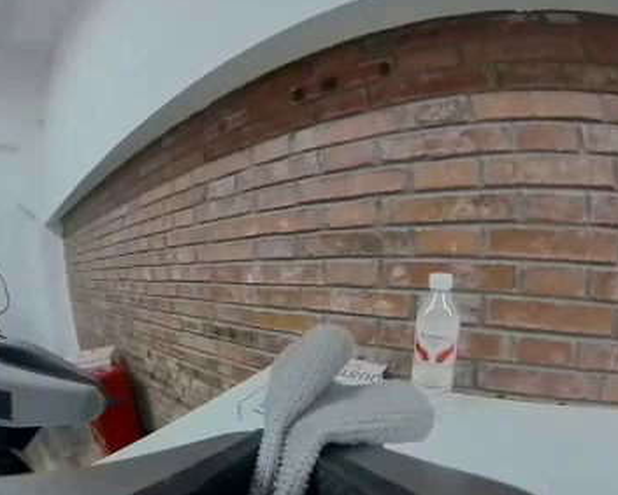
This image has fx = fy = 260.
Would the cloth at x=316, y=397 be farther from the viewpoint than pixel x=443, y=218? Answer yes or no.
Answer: No
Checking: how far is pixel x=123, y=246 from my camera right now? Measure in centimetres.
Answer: It's 105.5 centimetres away.
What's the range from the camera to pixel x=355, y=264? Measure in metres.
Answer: About 0.531 metres from the camera.
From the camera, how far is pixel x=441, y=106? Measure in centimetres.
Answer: It's about 45.2 centimetres away.
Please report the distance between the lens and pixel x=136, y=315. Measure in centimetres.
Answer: Maybe 101.9 centimetres.
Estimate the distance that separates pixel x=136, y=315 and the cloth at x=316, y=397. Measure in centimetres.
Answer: 123.7 centimetres
